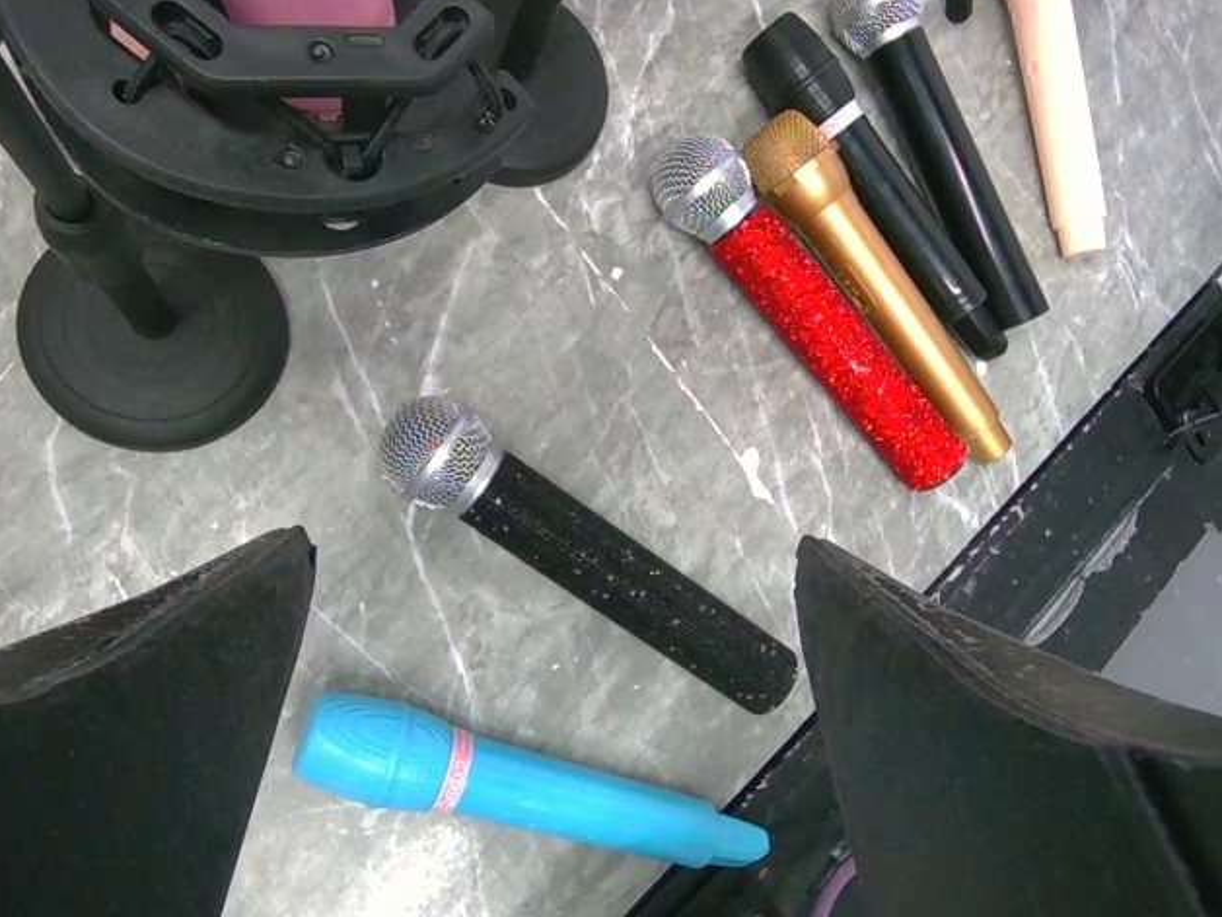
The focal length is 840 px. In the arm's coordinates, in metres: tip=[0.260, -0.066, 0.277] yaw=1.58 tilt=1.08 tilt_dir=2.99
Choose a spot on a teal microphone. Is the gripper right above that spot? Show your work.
Teal microphone: pixel (384, 752)
Going straight down, the gripper lands at: (414, 579)
Error right in the image ≈ -0.014 m
Error up in the image ≈ -0.073 m
Image right, in the arm's axes = (cos(yaw), sin(yaw)) = (cos(1.58), sin(1.58)) = (-0.009, 1.000)
Image up, in the arm's axes = (-sin(yaw), cos(yaw)) = (-1.000, -0.009)
Move = error right × image right + error up × image up = -0.014 × (-0.009, 1.000) + (-0.073) × (-1.000, -0.009) = (0.073, -0.013) m
Goal = tip + move = (0.260, -0.066) + (0.073, -0.013) = (0.333, -0.079) m
Length of the move = √(0.073² + (-0.013)²) = 0.074 m
Lined up (within 0.02 m)? 0.074 ≥ 0.02, so no
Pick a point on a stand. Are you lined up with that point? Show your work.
Stand: pixel (549, 51)
Going straight down, the gripper lands at: (414, 579)
Error right in the image ≈ 0.058 m
Error up in the image ≈ 0.277 m
Image right, in the arm's axes = (cos(yaw), sin(yaw)) = (cos(1.58), sin(1.58)) = (-0.009, 1.000)
Image up, in the arm's axes = (-sin(yaw), cos(yaw)) = (-1.000, -0.009)
Move = error right × image right + error up × image up = 0.058 × (-0.009, 1.000) + 0.277 × (-1.000, -0.009) = (-0.278, 0.056) m
Goal = tip + move = (0.260, -0.066) + (-0.278, 0.056) = (-0.018, -0.010) m
Length of the move = √((-0.278)² + 0.056²) = 0.284 m
Lined up (within 0.02 m)? 0.284 ≥ 0.02, so no
